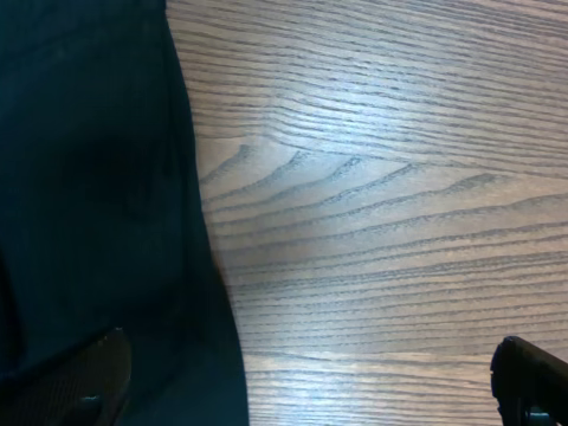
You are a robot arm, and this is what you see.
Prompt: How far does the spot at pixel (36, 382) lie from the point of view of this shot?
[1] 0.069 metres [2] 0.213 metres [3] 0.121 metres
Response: 1

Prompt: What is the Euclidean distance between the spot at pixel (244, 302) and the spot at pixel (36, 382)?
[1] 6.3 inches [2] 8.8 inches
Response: 1

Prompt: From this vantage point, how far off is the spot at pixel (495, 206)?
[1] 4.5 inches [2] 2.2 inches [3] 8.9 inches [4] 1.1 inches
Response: 3

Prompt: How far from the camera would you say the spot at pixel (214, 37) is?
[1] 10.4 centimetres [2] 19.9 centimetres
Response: 2

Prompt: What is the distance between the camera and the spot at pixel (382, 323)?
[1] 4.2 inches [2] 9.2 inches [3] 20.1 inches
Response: 2

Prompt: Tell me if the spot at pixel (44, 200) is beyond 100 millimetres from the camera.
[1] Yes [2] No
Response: 1

